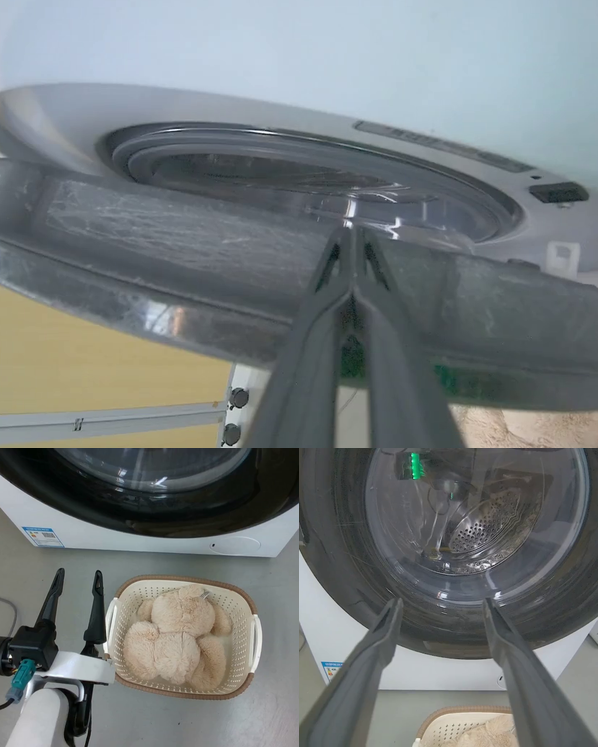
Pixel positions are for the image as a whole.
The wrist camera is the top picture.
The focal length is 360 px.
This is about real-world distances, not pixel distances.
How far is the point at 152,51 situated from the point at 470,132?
8.9 centimetres

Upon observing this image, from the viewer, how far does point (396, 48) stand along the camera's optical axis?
7.4cm

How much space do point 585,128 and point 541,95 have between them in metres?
0.020

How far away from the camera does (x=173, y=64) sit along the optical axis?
100mm

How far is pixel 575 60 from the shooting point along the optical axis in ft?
0.208

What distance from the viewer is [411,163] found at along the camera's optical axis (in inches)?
7.04

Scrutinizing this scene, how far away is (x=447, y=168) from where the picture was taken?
0.179 metres

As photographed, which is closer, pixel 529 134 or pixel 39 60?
pixel 529 134

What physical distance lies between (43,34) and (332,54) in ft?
0.255

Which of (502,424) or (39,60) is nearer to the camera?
(39,60)

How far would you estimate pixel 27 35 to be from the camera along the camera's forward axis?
0.101 metres

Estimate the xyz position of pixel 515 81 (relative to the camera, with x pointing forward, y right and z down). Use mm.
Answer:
(73, 49, -32)

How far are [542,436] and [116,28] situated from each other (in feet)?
1.934

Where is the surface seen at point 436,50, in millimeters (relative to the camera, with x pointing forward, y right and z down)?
(71, 29, -37)

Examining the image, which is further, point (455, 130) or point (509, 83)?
point (455, 130)

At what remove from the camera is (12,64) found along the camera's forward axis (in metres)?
0.117

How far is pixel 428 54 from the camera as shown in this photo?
73mm
